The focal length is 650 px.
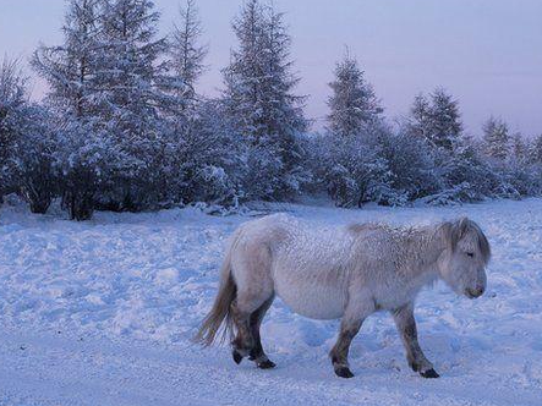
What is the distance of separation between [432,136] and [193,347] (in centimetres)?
3678

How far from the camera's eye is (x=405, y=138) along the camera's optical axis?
1354 inches

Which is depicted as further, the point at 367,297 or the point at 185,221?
the point at 185,221

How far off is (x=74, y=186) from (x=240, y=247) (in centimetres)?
1334

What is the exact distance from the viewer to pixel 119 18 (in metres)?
27.2

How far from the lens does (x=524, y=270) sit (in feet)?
38.7

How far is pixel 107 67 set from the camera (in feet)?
81.9

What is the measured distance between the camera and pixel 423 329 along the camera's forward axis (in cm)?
779

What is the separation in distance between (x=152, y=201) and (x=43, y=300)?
516 inches

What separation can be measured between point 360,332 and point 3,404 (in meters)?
3.96

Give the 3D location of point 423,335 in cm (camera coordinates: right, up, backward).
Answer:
(178, -154, -746)

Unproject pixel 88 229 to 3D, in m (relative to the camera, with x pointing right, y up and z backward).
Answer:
(-4.74, -0.68, -17.58)

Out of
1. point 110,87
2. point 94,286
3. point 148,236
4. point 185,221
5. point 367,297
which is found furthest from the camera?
point 110,87

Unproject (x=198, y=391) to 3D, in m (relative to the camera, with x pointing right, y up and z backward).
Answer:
(-0.63, -1.69, -5.94)

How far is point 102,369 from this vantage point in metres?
6.57

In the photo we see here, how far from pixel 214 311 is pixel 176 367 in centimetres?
75

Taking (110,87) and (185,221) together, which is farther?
(110,87)

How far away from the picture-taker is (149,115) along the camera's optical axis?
23.8 metres

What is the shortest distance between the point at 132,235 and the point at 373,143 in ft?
61.0

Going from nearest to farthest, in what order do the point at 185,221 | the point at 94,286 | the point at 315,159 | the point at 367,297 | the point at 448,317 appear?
the point at 367,297, the point at 448,317, the point at 94,286, the point at 185,221, the point at 315,159

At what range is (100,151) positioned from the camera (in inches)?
750

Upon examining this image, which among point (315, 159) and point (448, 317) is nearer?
point (448, 317)

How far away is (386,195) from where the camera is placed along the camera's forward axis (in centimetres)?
3172
